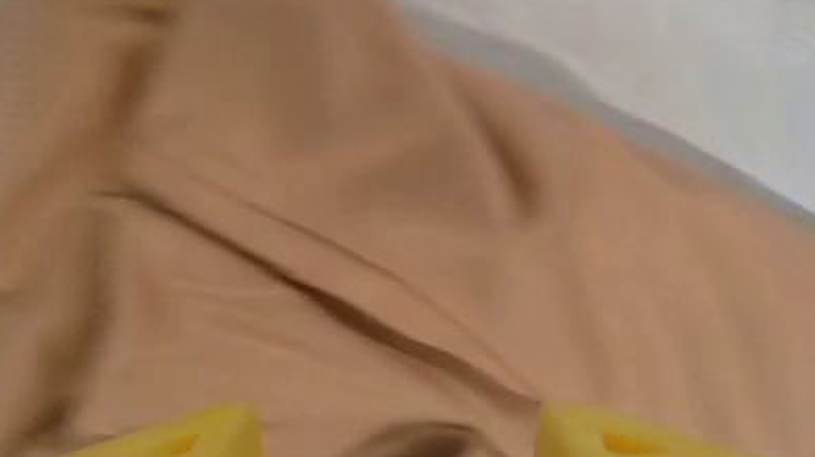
Question: What distance along the pointing axis separates the jaws from the tan cloth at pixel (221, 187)? Use centimeters. Leave out the unit.
Answer: 9.9

Question: need to line the fingers up with the tan cloth, which way, left or right?
Answer: left

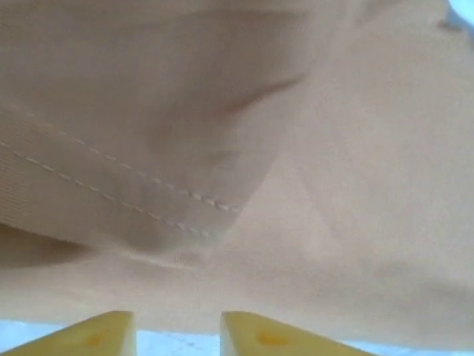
Question: What distance along the pointing axis separates the jaws from the tan cloth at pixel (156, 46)? Use centimeters. Leave out the unit.
Answer: 3.0

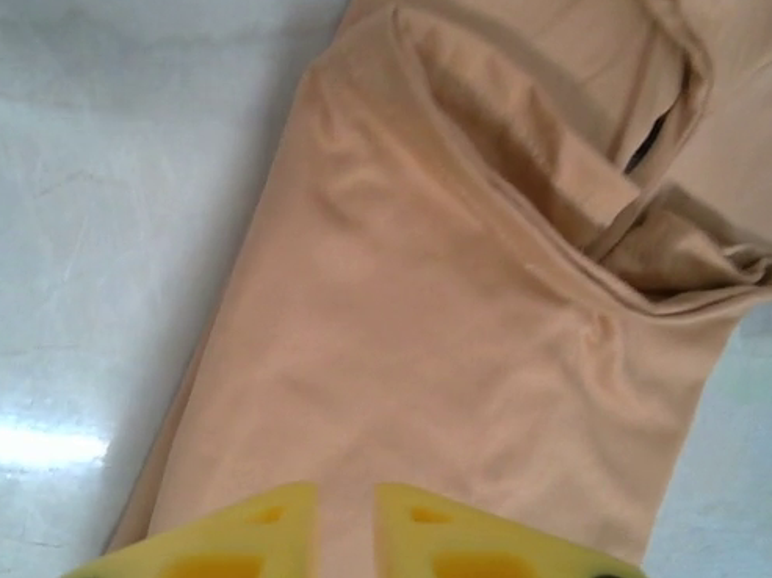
Question: What distance along the pointing axis separates the jaws from the tan cloth at pixel (483, 318)? Use centimeters. Leave out the unit.
Answer: 10.2

